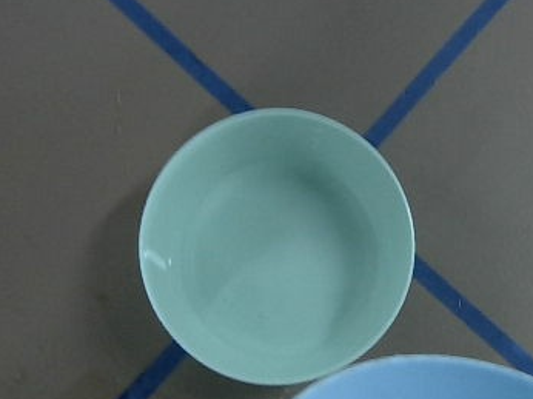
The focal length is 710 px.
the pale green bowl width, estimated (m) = 0.12
